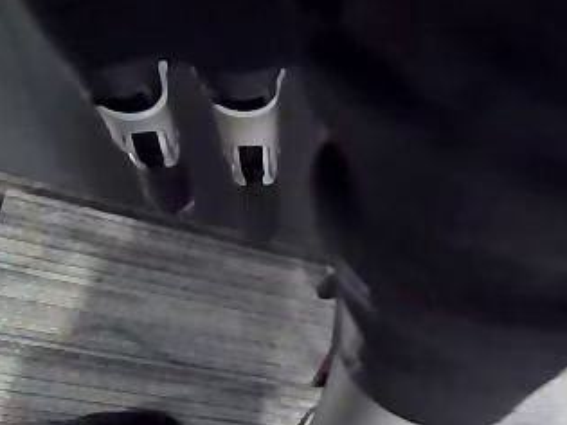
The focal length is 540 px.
> Need to know if the point at 443,182 is further from the camera than the point at 126,344. Reply YES or NO.
NO
> distance from the point at 126,344 to the point at 452,274?
Around 0.574 metres.
> 0.2 metres — is the point at 452,274 closer than that to the camera? Reply YES or NO.
YES
> What's the z-distance of the point at 171,283 from the camera?
The point at 171,283 sits about 0.627 metres away.
> I'd like to know the distance between the point at 171,283 and the point at 522,18.
Roughly 0.604 metres in a straight line.
> camera to the point at 346,382 distance pls
Around 0.104 metres.
> Say the depth of the point at 522,18.
Estimated at 0.050 metres.
